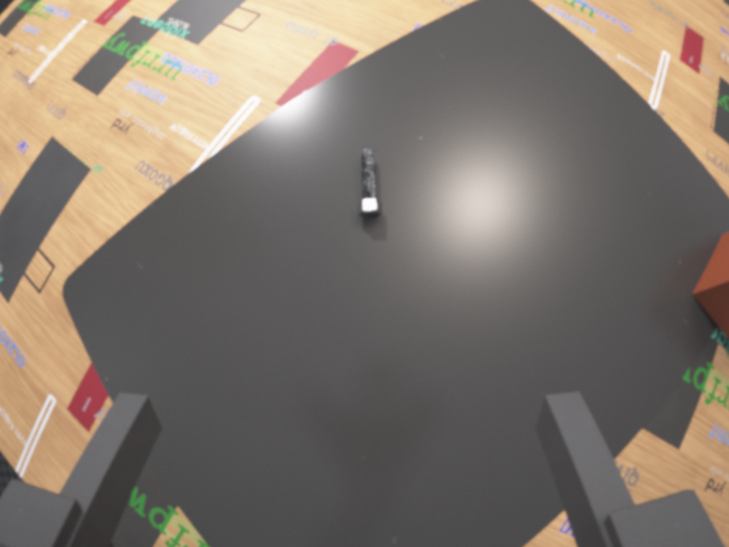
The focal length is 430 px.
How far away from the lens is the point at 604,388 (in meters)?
0.22

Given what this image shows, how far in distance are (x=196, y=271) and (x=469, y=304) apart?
0.16m

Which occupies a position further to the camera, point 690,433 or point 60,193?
point 60,193

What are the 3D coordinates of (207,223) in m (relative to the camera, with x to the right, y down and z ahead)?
(-0.097, -0.031, 0.251)

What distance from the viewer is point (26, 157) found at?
275mm

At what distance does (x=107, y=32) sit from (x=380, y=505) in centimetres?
43.9

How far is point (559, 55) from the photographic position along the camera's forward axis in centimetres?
27.5

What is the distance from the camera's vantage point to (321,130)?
0.26 meters

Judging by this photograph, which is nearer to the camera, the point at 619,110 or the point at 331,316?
the point at 331,316

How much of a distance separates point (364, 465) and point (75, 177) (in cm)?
28.4

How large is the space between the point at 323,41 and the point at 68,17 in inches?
11.91

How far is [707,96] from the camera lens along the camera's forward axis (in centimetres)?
26.7

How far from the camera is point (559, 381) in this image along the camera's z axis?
220 mm

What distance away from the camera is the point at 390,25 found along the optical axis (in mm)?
286

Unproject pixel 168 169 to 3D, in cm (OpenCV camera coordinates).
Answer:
(-13.3, -6.9, 26.3)

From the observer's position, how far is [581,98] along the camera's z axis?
10.43 inches

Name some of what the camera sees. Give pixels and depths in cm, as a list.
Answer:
- bolt (368,187): 24.2 cm
